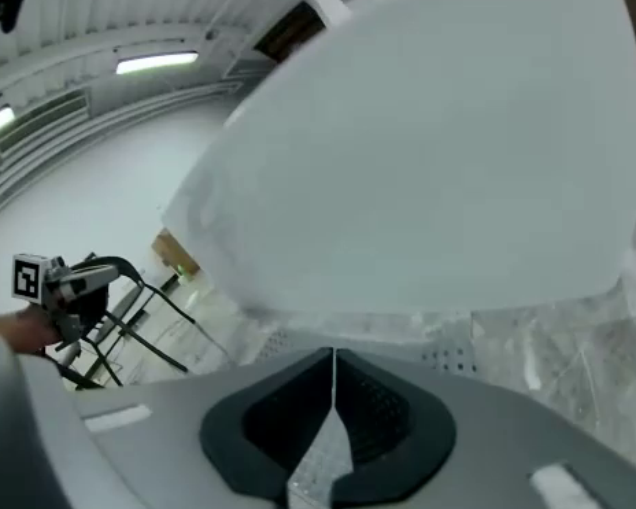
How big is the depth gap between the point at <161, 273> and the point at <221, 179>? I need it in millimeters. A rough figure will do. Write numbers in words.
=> Two thousand two hundred forty-two millimetres.
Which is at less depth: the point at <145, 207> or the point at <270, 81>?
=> The point at <270, 81>.
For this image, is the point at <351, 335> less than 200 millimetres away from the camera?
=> No.
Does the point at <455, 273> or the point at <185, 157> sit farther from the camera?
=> The point at <185, 157>.
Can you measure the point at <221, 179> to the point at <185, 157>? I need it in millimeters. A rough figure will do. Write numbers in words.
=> Three thousand six hundred fourteen millimetres.
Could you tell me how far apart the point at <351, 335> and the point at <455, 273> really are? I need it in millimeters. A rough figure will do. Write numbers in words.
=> Three hundred thirty-one millimetres.
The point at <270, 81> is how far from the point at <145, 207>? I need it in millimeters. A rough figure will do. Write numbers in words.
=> Three thousand four hundred forty-five millimetres.
